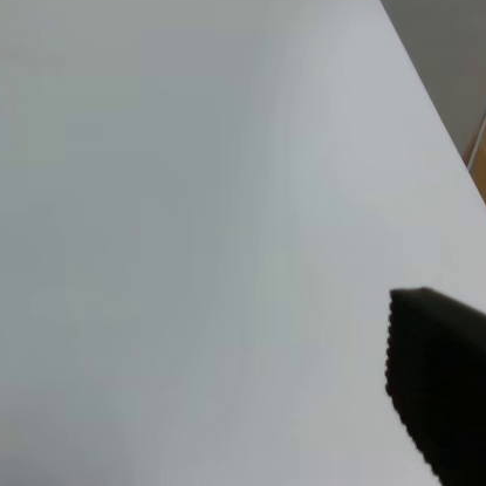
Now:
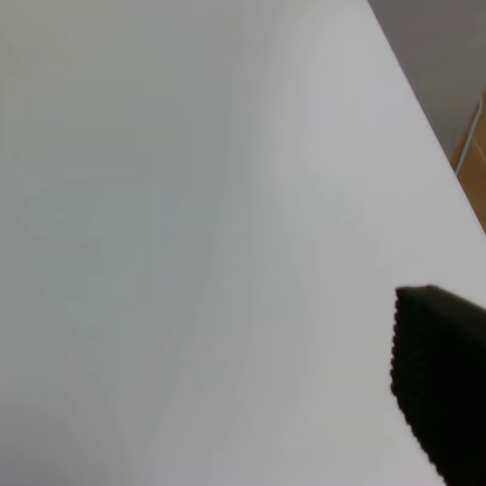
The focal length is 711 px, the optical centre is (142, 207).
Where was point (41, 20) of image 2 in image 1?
[65, 23]
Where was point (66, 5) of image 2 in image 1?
[89, 8]
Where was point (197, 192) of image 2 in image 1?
[218, 193]
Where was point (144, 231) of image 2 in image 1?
[167, 230]
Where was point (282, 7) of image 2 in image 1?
[301, 12]
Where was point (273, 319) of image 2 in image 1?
[293, 317]
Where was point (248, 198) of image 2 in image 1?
[268, 200]
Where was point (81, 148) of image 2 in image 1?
[105, 148]
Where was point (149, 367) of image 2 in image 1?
[173, 362]
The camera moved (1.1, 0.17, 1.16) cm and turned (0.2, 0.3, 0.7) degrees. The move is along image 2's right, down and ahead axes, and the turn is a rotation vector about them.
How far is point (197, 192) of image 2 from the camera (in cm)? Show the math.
Same point in image 1: (218, 193)
Lens distortion: small
With the camera's turn undone = (218, 193) rotated by (-0.2, -0.3, -0.7) degrees = (214, 195)
Parallax in x = 214 - 197 = 17 px
Pixels from centre = 214 - 142 = 72 px
Depth = (focal length * move right - pixels from centre * move ahead) / parallax = (711 * 1.1 - 72 * 1.16) / 17 = (782.1 - 83.52) / 17 = 698.58 / 17 = 41.1 cm
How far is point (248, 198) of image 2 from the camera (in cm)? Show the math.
Same point in image 1: (268, 200)
Lens distortion: small
With the camera's turn undone = (268, 200) rotated by (-0.2, -0.3, -0.7) degrees = (264, 201)
Parallax in x = 264 - 248 = 16 px
Pixels from centre = 264 - 142 = 122 px
Depth = (focal length * move right - pixels from centre * move ahead) / parallax = (711 * 1.1 - 122 * 1.16) / 16 = (782.1 - 141.52) / 16 = 640.58 / 16 = 40.0 cm
